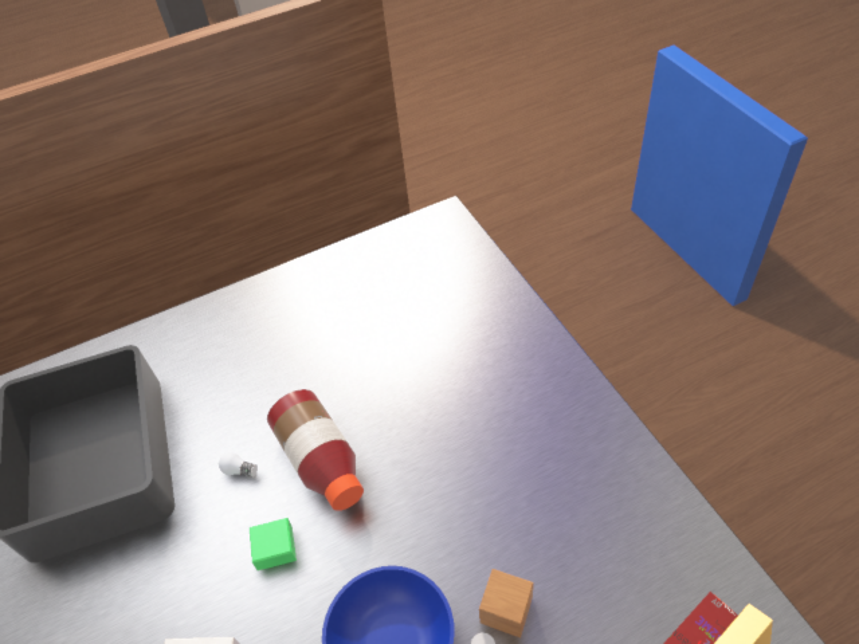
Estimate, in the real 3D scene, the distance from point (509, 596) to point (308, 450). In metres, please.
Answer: 0.202 m
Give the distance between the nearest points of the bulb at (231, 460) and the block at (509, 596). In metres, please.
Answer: 0.229 m
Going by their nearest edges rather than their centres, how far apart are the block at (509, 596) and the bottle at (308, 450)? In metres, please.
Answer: 0.127 m
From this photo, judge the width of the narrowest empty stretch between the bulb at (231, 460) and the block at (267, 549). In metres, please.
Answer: 0.052 m
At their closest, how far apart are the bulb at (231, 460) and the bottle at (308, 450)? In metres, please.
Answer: 0.027 m
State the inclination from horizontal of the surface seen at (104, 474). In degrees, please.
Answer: 0 deg
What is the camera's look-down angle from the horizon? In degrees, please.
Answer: 50 deg
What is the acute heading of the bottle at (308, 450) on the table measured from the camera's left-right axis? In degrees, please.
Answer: 57 deg
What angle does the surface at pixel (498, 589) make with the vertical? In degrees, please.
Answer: 90 deg
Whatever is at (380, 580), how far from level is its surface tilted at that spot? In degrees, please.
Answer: 60 deg
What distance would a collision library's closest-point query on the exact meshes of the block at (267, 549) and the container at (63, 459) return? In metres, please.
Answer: 0.080 m
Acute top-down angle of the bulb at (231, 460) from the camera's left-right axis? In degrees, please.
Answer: 18 deg
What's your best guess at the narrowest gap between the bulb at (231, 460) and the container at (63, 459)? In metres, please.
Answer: 0.045 m
